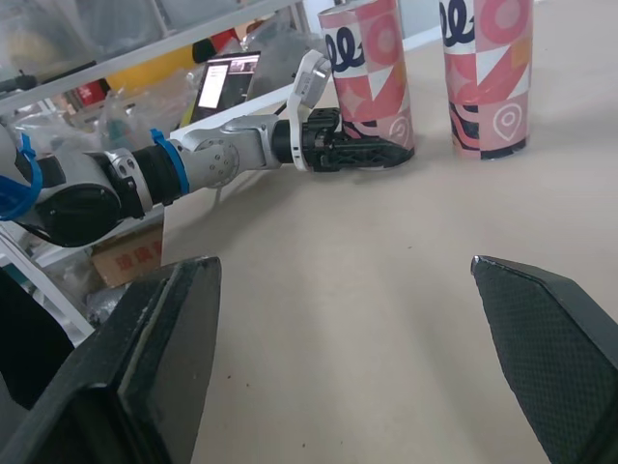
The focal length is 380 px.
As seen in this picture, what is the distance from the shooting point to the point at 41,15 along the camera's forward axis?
95.2cm

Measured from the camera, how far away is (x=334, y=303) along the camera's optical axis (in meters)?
0.245

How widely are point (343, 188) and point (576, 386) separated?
31.1 centimetres

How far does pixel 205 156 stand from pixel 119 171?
82 millimetres

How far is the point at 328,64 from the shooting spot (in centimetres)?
35.7

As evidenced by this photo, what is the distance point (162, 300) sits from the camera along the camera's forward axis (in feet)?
0.223

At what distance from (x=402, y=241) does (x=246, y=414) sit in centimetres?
15.5

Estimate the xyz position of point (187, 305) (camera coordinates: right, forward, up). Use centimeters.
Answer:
(-2.3, 7.1, -1.3)

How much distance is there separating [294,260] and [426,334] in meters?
0.125

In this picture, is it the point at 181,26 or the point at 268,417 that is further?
the point at 181,26

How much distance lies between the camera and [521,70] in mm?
293

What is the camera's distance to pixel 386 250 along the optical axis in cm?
27.2

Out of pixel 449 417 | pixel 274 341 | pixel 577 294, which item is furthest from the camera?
pixel 274 341

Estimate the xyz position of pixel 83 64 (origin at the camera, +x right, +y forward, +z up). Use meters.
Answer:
(-0.624, 1.015, 0.469)

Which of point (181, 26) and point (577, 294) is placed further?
point (181, 26)

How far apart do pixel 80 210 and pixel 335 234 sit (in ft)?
0.709

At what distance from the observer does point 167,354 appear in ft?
0.198

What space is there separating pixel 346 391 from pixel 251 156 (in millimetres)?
290

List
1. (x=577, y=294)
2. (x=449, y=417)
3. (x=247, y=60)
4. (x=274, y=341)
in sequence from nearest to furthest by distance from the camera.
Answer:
(x=577, y=294) → (x=449, y=417) → (x=274, y=341) → (x=247, y=60)

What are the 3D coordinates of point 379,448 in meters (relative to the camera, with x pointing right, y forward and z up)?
(0.030, 0.164, -0.093)

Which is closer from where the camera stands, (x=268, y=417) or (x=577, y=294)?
(x=577, y=294)

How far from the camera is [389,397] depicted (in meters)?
0.181

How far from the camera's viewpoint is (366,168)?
0.379 meters
